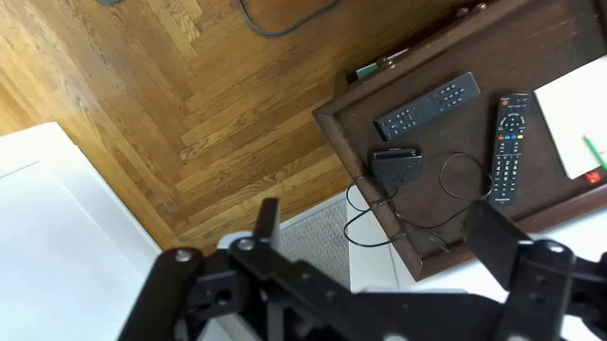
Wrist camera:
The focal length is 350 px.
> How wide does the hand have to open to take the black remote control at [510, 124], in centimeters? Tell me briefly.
Around 4.7 cm, I'd say.
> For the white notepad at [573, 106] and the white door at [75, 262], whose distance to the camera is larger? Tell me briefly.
I'd go with the white door.
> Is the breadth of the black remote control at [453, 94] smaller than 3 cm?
nope
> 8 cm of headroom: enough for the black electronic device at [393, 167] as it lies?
yep
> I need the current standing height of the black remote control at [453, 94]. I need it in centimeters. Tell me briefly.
Its top is 2.6 cm up.
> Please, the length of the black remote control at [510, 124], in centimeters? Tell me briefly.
It comes to about 20.9 cm.
